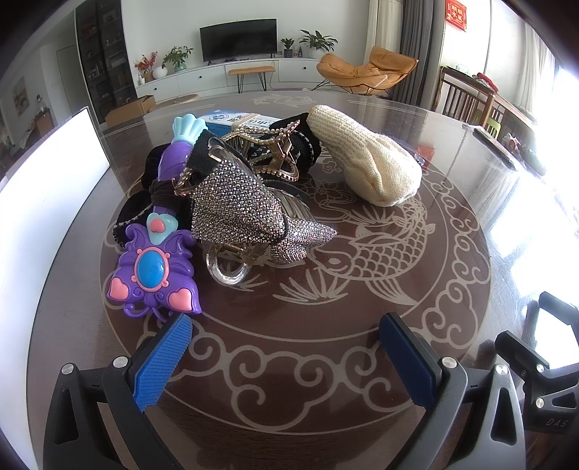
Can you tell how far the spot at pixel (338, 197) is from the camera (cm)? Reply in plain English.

The z-distance from the camera to the spot at pixel (338, 197) is 17.3 centimetres.

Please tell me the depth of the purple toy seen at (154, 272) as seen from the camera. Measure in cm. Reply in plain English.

The picture puts the purple toy seen at (154, 272) at a depth of 9.9 centimetres.

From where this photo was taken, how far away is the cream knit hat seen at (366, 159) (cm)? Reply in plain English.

From the lens, the cream knit hat seen at (366, 159) is about 13.8 centimetres away.

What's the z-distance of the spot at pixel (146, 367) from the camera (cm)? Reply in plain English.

The picture puts the spot at pixel (146, 367) at a depth of 6.2 centimetres.

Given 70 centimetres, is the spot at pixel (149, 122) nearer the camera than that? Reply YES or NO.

YES.

